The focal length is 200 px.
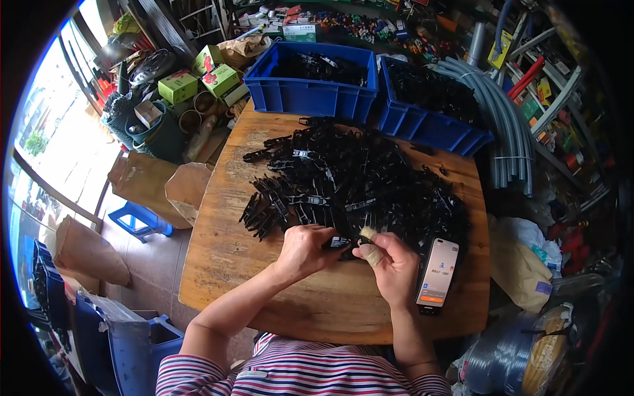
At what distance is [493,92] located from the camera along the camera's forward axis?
496 mm

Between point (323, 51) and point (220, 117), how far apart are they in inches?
39.96

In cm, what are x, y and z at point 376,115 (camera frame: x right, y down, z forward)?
(15.9, -25.2, 51.3)

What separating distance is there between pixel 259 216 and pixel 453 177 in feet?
1.670

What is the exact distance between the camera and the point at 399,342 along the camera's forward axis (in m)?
0.275

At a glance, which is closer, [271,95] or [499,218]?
[271,95]

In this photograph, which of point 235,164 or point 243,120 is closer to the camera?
point 235,164

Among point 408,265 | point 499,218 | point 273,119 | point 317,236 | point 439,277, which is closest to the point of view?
point 408,265

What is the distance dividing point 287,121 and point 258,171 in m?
0.171

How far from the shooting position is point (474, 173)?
0.490 meters

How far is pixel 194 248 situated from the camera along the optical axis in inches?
14.77

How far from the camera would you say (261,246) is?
0.387 metres

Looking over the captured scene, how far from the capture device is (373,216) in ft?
1.330

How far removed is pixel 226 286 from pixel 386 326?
328mm

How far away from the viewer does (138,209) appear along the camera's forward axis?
92.0 cm

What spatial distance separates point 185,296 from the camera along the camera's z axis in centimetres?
33.2

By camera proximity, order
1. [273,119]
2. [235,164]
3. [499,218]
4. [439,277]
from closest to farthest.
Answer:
[439,277]
[235,164]
[273,119]
[499,218]

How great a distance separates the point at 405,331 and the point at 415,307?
46mm

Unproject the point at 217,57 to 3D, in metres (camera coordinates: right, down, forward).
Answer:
(-0.708, -1.032, 0.989)

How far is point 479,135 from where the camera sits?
40.6 centimetres

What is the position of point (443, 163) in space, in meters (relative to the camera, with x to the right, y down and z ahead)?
(0.355, -0.122, 0.492)

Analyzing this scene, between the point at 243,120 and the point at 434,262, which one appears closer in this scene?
the point at 434,262

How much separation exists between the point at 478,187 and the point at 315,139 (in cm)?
50.1
